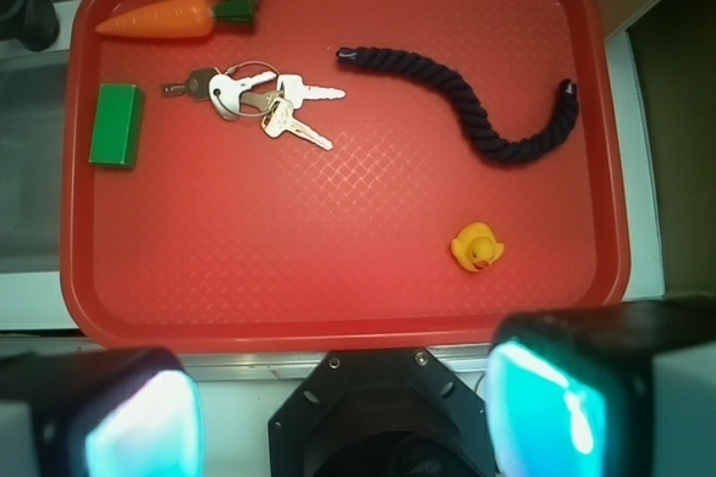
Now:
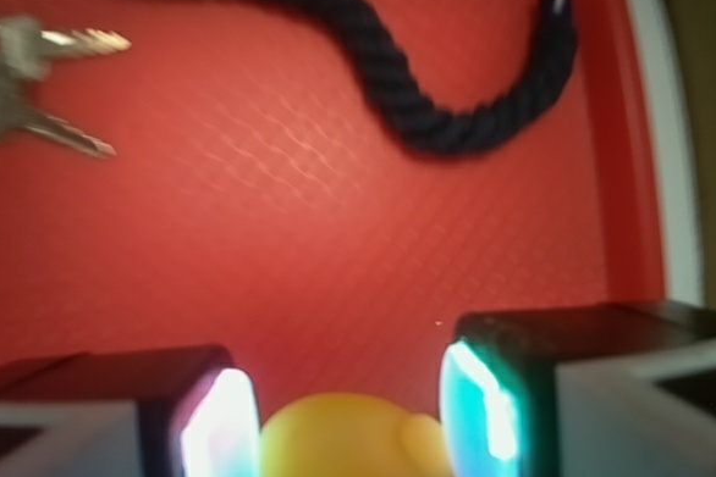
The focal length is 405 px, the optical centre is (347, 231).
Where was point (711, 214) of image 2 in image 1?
[664, 212]
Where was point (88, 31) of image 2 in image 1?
[324, 87]
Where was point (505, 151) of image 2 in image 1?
[536, 165]
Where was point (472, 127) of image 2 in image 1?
[518, 150]
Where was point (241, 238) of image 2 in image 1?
[393, 197]
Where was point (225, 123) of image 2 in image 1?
[391, 139]
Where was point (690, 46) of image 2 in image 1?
[652, 114]
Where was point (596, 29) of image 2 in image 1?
[590, 104]
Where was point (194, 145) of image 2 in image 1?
[375, 148]
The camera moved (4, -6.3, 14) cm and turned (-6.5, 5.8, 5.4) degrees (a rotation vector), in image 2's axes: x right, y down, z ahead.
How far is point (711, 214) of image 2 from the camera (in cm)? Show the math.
Same point in image 1: (664, 212)
Lens distortion: too large to triangulate
Depth ≈ 17.1 cm
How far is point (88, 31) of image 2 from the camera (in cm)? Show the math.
Same point in image 1: (324, 87)
Lens distortion: too large to triangulate
Depth ≈ 14.2 cm
